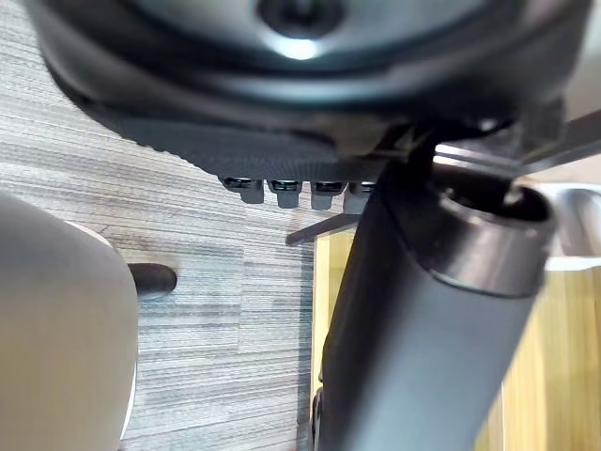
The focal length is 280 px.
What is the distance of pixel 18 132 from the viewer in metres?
0.445

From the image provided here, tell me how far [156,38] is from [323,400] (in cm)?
7.3

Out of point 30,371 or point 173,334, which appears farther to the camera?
point 173,334

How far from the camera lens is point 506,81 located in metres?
0.040

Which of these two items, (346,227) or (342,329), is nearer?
(342,329)

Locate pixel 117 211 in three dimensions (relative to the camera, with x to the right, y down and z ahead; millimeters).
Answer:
(-349, -51, 502)

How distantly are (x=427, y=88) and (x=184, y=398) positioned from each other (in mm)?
642

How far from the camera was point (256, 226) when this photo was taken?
624mm

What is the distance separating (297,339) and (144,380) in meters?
0.306

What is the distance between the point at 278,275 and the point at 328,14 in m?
0.619

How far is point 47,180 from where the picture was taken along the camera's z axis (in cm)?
45.9

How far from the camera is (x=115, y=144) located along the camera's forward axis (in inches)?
20.03

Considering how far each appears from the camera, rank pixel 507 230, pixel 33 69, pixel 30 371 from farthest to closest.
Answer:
pixel 33 69 > pixel 30 371 > pixel 507 230

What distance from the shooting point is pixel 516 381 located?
261 millimetres

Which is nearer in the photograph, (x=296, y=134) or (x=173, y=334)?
(x=296, y=134)

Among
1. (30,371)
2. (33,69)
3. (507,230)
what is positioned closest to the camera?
(507,230)

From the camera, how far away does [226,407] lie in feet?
1.855

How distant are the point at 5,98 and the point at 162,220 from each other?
1.001 ft

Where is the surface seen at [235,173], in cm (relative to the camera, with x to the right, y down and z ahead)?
(-2.2, -1.9, 7.9)

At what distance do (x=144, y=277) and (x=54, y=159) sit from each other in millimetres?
253

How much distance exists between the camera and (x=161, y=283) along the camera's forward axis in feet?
1.611

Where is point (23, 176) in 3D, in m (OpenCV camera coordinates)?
(-0.467, -0.104, 0.445)

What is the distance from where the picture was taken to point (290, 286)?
653 millimetres
